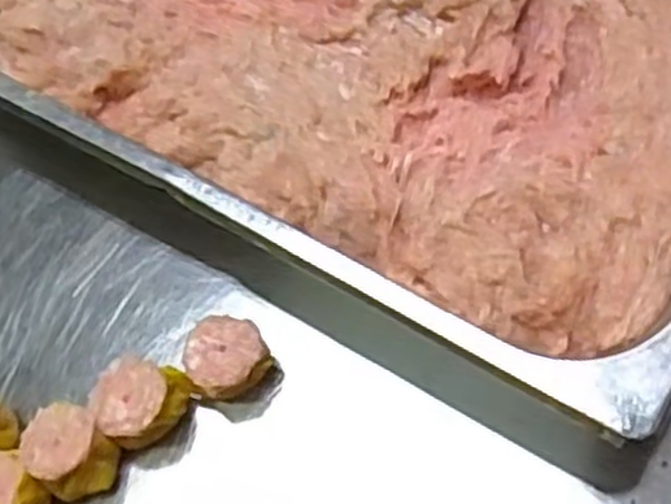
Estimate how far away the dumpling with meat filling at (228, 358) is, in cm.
42.7
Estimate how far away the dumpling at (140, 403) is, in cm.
42.1
